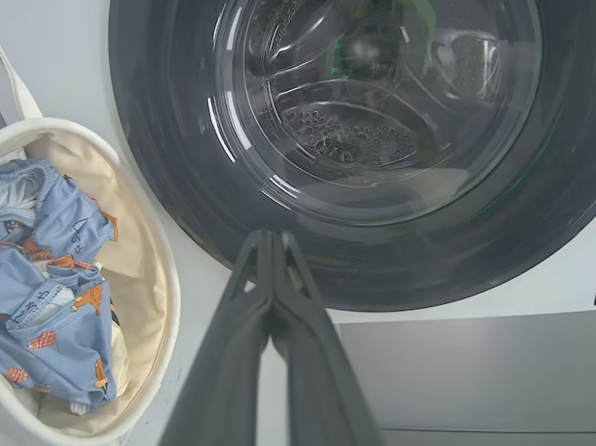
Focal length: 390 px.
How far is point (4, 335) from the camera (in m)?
0.311
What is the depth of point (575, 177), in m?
0.321
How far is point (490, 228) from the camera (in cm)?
37.3
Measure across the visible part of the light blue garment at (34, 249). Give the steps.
Physical span ~ 20.0 cm
Edges: (34, 160), (35, 388)
Span in pixels = sqrt((35 - 34)**2 + (388 - 160)**2) = 228 px
